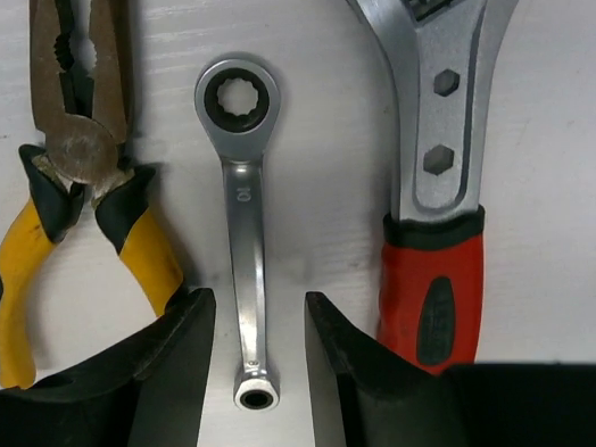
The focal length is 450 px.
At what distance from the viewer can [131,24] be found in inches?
4.20

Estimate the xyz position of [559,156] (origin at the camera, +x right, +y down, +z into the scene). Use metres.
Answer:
(0.076, -0.020, 0.135)

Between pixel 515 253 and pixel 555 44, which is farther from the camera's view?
pixel 515 253

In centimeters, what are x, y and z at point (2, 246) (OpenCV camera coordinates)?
(-8.6, 0.7, 12.4)

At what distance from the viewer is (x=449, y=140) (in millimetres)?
120

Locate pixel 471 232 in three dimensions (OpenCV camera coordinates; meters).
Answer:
(0.050, 0.003, 0.131)

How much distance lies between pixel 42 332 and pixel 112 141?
8.9 centimetres

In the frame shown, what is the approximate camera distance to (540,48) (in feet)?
0.388

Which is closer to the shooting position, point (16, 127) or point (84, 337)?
point (16, 127)

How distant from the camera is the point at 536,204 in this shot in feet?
0.469

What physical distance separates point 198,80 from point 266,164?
0.029 metres

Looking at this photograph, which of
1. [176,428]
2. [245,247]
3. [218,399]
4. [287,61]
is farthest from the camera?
[218,399]

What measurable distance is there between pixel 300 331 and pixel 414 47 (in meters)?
0.103

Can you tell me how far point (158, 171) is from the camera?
12.7cm

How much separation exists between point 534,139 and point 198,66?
9.6 centimetres

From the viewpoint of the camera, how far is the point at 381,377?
75 millimetres

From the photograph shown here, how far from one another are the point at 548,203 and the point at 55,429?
0.146 metres

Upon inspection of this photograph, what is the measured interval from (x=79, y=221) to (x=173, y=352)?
6.5 centimetres

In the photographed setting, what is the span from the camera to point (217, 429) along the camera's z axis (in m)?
0.193

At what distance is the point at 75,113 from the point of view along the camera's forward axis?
0.355ft

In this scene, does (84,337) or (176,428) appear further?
(84,337)

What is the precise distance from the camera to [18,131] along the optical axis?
0.385ft

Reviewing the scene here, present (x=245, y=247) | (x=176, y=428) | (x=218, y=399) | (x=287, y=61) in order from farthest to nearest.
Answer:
(x=218, y=399) > (x=245, y=247) > (x=287, y=61) > (x=176, y=428)
